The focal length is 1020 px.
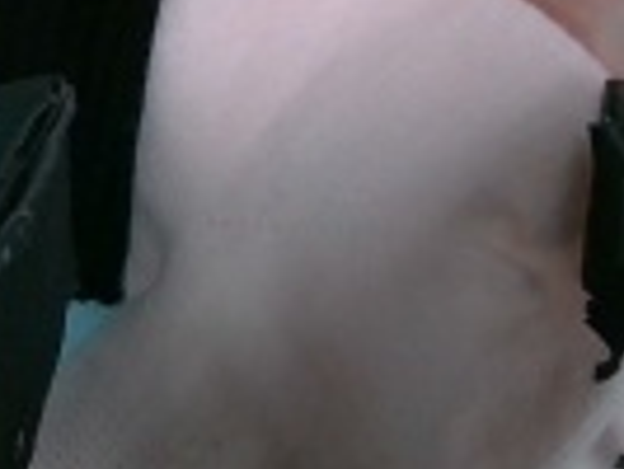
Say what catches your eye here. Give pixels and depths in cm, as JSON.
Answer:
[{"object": "pink sock", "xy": [382, 246], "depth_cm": 9.3}]

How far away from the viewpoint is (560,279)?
93 mm

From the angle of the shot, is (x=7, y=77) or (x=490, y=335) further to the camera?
(x=7, y=77)

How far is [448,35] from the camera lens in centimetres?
9.5

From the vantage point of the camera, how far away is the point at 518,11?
9.4 cm

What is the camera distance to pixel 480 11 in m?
0.095

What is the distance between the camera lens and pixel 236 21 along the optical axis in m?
0.095

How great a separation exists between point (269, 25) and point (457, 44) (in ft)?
0.058

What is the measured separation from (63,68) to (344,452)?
0.225ft

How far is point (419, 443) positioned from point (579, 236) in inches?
0.91

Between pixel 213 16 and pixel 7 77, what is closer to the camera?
pixel 213 16

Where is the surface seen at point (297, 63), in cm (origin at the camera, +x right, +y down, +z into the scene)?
(-0.1, -1.6, 9.6)

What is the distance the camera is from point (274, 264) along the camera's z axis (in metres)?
0.094

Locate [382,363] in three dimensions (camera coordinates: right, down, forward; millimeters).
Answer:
(6, 11, 93)

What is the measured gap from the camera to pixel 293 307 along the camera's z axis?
9.4cm

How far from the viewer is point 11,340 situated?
0.257 feet
